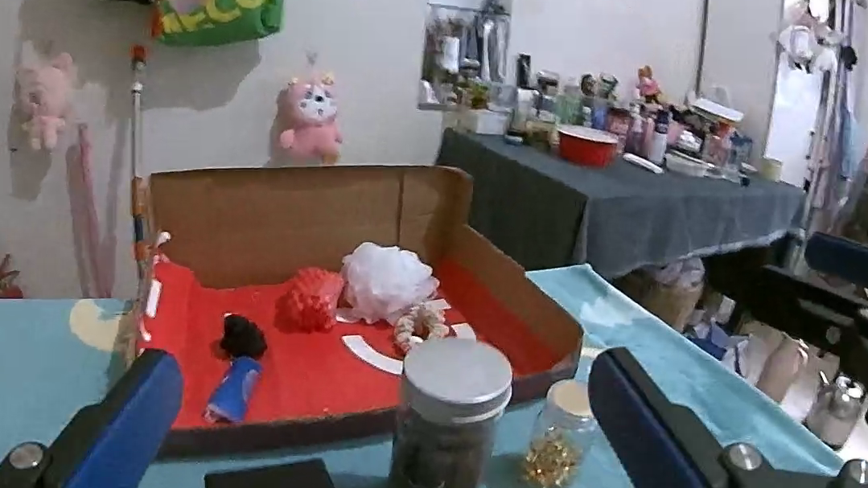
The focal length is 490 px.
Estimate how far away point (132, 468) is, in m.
0.078
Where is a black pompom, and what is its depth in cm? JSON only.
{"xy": [243, 338], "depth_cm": 40.5}
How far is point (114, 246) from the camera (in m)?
1.300
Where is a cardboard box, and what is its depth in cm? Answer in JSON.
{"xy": [496, 265], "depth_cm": 50.8}
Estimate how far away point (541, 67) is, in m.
1.548
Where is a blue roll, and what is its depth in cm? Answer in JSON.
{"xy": [235, 390], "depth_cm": 35.2}
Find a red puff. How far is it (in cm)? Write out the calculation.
Location: (311, 301)
Opposite edges: (301, 333), (314, 268)
Size in pixels = √((314 - 301)² + (333 - 268)²) = 66 px
Actual size ≈ 6.5 cm
Depth = focal length · actual size / size in pixels = 490 · 6.5 / 66 = 48.3 cm
